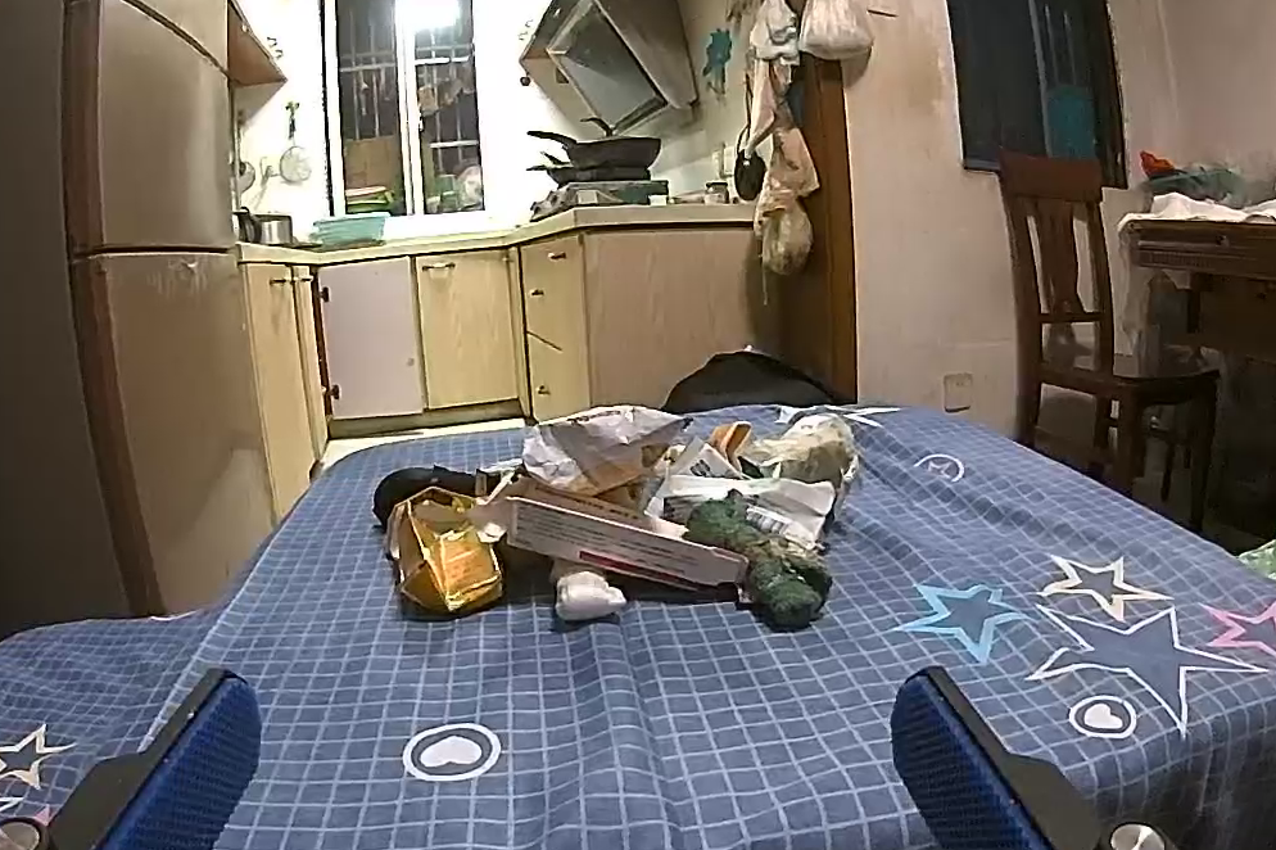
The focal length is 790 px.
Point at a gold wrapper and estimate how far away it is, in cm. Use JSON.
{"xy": [447, 573], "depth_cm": 40.1}
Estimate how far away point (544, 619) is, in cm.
38.5
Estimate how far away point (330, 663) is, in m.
0.352
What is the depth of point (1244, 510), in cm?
114.7
